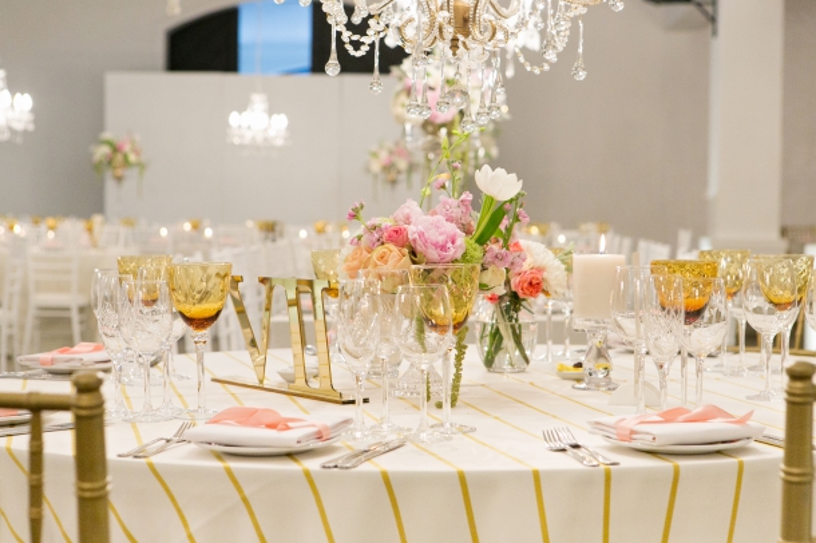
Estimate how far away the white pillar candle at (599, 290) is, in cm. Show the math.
Edge pixels: (598, 253), (598, 320)
True size ≈ 13.3 cm
Apparent size = 320 − 253 = 67 px
Focal length ≈ 930 px
Distance = focal length × true size ÷ apparent size = 930 × 13.3 ÷ 67 = 184.6 cm
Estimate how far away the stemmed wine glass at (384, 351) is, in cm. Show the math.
Edge pixels: (382, 269), (384, 437)
True size ≈ 24.6 cm
Apparent size = √((384 − 382)² + (437 − 269)²) = 168 px
Distance = focal length × true size ÷ apparent size = 930 × 24.6 ÷ 168 = 136.2 cm
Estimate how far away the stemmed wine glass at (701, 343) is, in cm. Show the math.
Edge pixels: (702, 278), (700, 406)
True size ≈ 20.4 cm
Apparent size = √((702 − 700)² + (406 − 278)²) = 128 px
Distance = focal length × true size ÷ apparent size = 930 × 20.4 ÷ 128 = 148.2 cm
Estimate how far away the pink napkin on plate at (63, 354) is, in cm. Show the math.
Edge pixels: (17, 358), (108, 354)
True size ≈ 19.4 cm
Apparent size = √((108 − 17)² + (358 − 354)²) = 91 px
Distance = focal length × true size ÷ apparent size = 930 × 19.4 ÷ 91 = 198.3 cm
